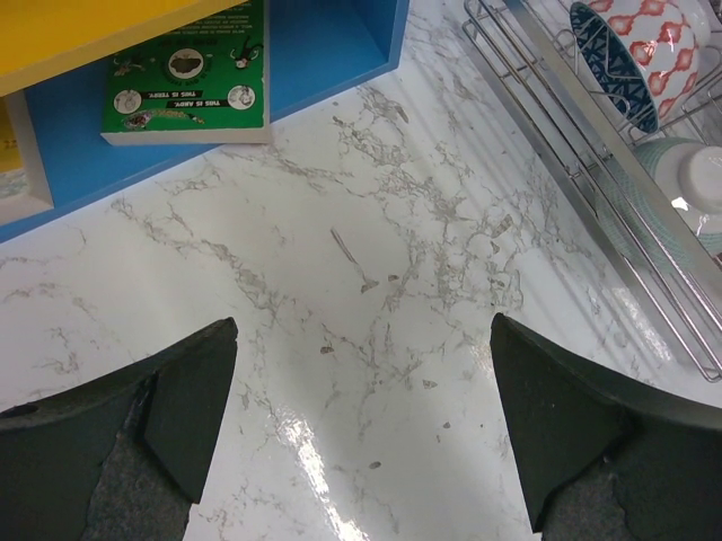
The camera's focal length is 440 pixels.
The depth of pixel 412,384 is 35 centimeters.
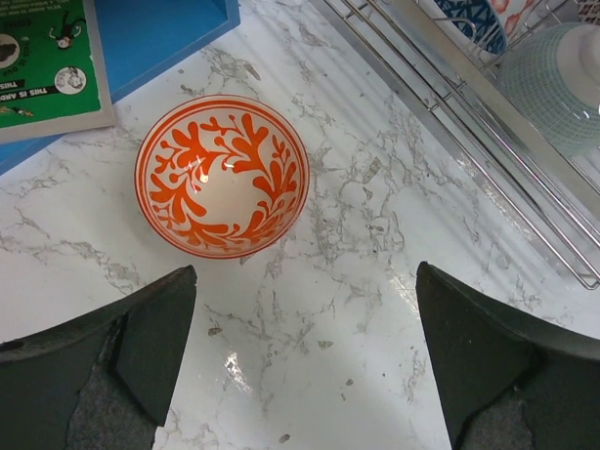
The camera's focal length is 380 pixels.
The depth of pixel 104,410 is 8 centimeters.
